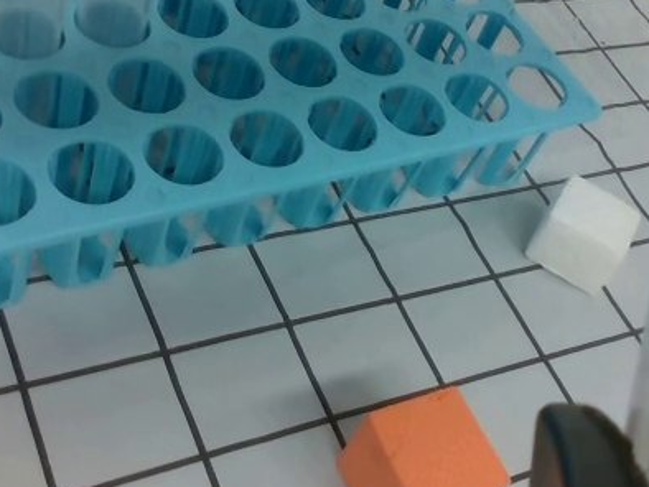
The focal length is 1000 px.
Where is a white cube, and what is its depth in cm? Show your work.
Pixel: (582, 237)
Endpoints: (561, 277), (608, 195)
Size in pixels = √((608 − 561)² + (277 − 195)²) = 95 px
Physical size ≈ 4.1 cm
Distance = focal length × physical size / size in pixels = 1000 × 4.1 / 95 = 43.2 cm
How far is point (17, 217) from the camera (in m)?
0.331
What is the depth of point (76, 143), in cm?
33.6
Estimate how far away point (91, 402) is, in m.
0.333
